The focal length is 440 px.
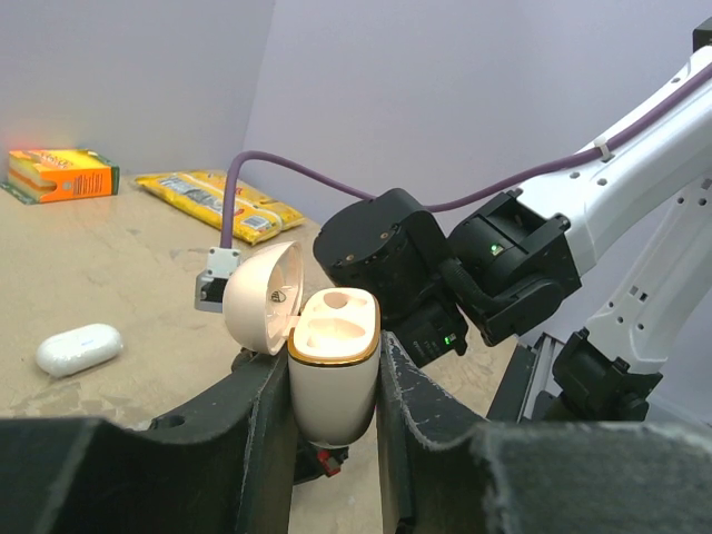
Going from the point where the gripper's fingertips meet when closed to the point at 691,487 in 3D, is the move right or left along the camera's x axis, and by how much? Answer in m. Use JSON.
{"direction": "right", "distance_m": 0.032}

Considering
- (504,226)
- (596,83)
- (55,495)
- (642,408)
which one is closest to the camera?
(55,495)

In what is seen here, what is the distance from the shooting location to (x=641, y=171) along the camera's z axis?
27.1 centimetres

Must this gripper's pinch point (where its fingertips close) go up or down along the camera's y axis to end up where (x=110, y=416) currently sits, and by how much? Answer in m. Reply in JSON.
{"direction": "down", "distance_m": 0.094}

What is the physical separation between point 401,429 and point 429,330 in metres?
0.208

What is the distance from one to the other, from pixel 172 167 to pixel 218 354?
52.6 cm

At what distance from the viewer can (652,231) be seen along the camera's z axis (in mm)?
650

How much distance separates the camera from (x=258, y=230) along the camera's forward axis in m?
0.687

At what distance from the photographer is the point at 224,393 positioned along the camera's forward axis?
0.290 feet

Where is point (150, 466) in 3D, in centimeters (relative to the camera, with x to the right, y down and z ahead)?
(-2.1, 1.9, 4.3)

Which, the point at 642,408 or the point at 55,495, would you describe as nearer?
the point at 55,495

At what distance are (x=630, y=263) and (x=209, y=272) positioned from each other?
65.3 centimetres

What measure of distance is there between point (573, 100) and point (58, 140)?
0.773m

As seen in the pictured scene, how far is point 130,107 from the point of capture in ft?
2.312

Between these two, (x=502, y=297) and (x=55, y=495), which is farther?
(x=502, y=297)

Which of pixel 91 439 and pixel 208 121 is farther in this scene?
pixel 208 121

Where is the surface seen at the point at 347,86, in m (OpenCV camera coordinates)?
(-0.029, -0.349, 0.818)

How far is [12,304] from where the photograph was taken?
41.5 centimetres

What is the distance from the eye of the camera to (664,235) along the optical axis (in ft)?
1.241

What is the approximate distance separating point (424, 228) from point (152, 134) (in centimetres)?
69.7

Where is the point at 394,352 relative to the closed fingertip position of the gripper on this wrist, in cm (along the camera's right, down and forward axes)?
(1.7, -0.2, -3.1)

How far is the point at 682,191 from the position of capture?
36.8 cm

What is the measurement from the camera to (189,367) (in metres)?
0.423

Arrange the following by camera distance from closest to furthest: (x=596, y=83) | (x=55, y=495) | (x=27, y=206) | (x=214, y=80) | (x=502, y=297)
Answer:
(x=55, y=495) < (x=502, y=297) < (x=27, y=206) < (x=596, y=83) < (x=214, y=80)

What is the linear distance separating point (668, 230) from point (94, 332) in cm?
51.7

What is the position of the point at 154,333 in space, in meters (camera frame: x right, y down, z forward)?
(-0.216, 0.065, 0.445)

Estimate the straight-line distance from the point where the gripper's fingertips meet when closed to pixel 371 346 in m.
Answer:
0.045
